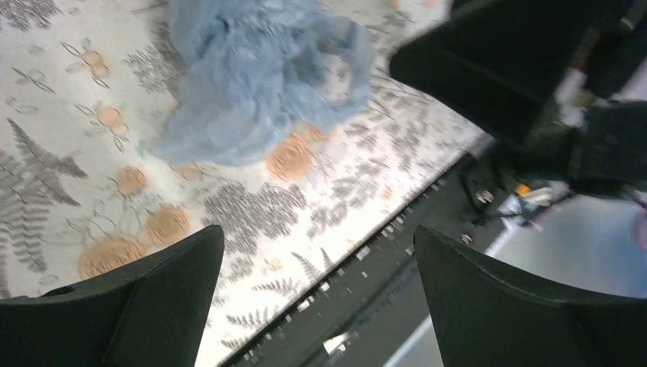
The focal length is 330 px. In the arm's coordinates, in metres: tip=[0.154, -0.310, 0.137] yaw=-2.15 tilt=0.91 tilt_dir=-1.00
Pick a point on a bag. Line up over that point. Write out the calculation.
Bag: pixel (251, 77)
Where the gripper would land: (248, 201)
Error right in the picture ≈ -0.019 m
Error up in the picture ≈ 0.075 m
Picture right, in the arm's axes = (cos(yaw), sin(yaw)) = (cos(-2.15), sin(-2.15)) = (-0.547, -0.837)
Picture up, in the arm's axes = (-sin(yaw), cos(yaw)) = (0.837, -0.547)
Move = error right × picture right + error up × picture up = -0.019 × (-0.547, -0.837) + 0.075 × (0.837, -0.547) = (0.073, -0.025) m
Goal = tip + move = (0.154, -0.310) + (0.073, -0.025) = (0.227, -0.335) m
Length of the move = √(0.073² + (-0.025)²) = 0.077 m
Lined up before moving (within 0.02 m)? 0.077 ≥ 0.02, so no
